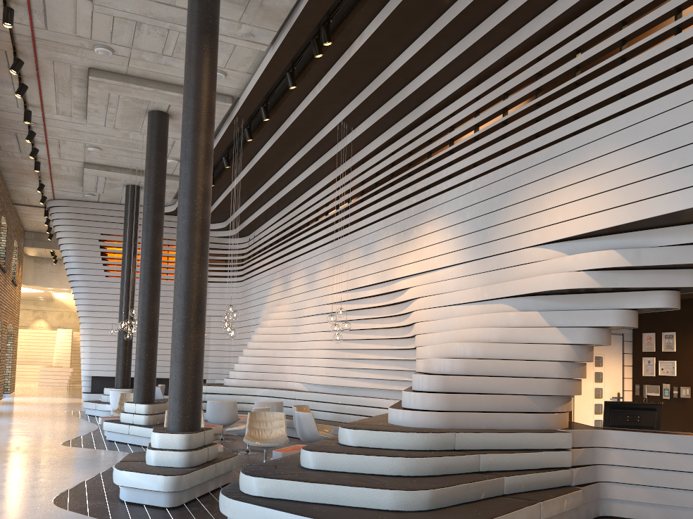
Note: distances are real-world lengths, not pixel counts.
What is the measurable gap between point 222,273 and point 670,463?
598 inches

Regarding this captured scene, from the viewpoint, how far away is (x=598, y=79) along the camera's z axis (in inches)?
248

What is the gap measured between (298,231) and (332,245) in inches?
101

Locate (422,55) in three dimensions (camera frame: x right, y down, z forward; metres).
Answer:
(1.00, -2.65, 8.48)

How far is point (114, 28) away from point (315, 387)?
745 cm

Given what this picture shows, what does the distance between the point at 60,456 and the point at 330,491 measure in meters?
5.94

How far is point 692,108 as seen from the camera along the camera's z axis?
17.3 ft

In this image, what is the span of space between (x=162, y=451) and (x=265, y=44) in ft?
19.1

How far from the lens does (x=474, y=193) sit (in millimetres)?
8046

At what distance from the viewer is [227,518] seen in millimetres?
5257

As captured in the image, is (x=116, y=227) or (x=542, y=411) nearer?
(x=542, y=411)

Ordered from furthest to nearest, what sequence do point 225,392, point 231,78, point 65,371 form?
point 65,371 → point 225,392 → point 231,78

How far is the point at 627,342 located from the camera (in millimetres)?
8970

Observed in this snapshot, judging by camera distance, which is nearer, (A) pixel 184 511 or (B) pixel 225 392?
(A) pixel 184 511

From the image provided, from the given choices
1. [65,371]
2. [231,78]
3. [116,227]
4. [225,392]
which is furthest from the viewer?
[65,371]

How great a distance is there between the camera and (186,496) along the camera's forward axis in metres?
6.27

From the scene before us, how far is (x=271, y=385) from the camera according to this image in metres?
14.0

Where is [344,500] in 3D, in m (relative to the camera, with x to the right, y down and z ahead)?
(-0.01, 1.93, 4.80)

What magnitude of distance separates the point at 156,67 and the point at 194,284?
4835 millimetres

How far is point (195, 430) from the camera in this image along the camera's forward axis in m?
6.79

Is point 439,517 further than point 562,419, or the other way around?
point 562,419

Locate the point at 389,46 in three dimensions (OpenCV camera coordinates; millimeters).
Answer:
(567, -2823, 8635)

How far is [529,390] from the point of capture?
6.32 meters
